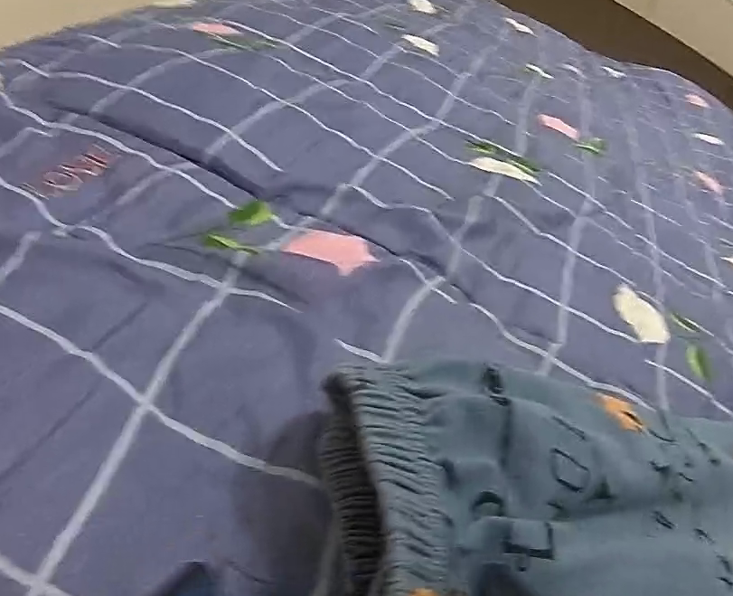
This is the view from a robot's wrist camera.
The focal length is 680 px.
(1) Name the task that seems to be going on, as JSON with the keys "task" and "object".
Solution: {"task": "handling or folding clothing", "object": "teal garment with an elastic edge"}
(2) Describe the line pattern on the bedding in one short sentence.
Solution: The bedding has a grid of pale, whitish lines.
(3) distance camera the bed near <67, 299>
Tell me briefly.
Solution: Somewhere near 219 mm.
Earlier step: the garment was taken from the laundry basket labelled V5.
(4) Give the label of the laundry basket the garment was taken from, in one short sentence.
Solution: The garment was taken from the laundry basket labelled V5.
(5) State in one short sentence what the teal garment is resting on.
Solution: The teal garment is resting on the bedding.
(6) Can you tell how far the gathered waistband near <401, 479> is from the camera? Tell me briefly.
Solution: Looks like 168 mm.
